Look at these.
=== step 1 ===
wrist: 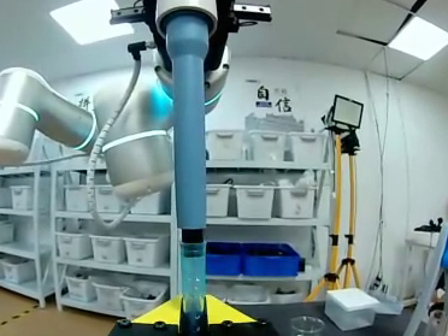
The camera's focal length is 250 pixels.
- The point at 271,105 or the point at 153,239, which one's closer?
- the point at 153,239
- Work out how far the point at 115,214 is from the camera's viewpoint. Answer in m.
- 1.89 m
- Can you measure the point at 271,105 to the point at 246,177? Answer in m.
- 0.81 m
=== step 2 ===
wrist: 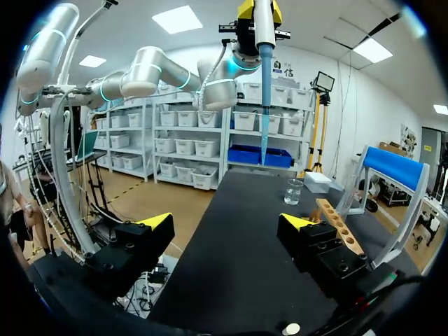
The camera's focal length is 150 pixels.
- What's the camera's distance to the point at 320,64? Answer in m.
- 1.84 m
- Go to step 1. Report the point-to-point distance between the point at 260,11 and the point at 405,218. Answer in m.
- 2.98 m
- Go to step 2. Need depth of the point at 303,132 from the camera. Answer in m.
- 2.08 m
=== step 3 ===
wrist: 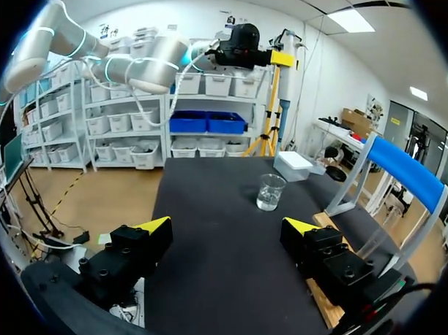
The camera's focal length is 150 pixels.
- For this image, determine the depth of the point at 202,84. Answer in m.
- 1.57 m
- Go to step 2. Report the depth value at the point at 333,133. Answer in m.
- 2.10 m
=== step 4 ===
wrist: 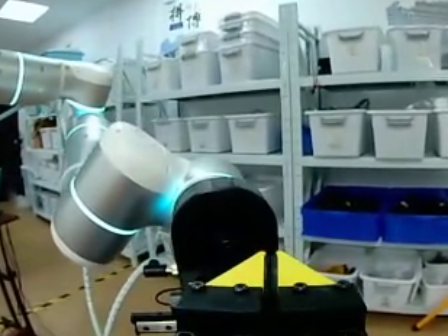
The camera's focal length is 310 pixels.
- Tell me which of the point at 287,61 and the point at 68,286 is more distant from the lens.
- the point at 68,286
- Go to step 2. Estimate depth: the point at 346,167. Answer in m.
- 2.18 m
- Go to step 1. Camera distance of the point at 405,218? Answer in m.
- 2.30 m
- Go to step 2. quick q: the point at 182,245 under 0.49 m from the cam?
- no
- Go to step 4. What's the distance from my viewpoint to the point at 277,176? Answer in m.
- 2.08 m
